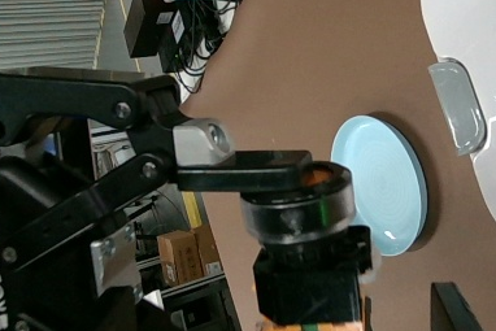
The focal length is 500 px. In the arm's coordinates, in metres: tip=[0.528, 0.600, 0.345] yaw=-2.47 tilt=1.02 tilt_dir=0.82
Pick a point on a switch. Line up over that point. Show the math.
Switch: pixel (310, 299)
Spot straight below the gripper: (333, 275)
Gap right in the image ≈ -0.004 m
Gap up in the image ≈ -0.010 m
Image right, in the arm's axes = (cos(yaw), sin(yaw)) = (cos(-2.47), sin(-2.47)) = (-0.783, -0.622)
Image up, in the arm's axes = (-sin(yaw), cos(yaw)) = (0.622, -0.783)
Move = gap right * image right + gap up * image up = -0.004 * (-0.783, -0.622) + (-0.010) * (0.622, -0.783) = (-0.003, 0.010) m
Goal = tip + move = (0.528, 0.600) + (-0.003, 0.010) = (0.525, 0.610) m
Distance to move = sqrt((-0.003)^2 + 0.010^2) = 0.010 m
Already lined up (within 0.02 m)? 0.010 < 0.02, so yes
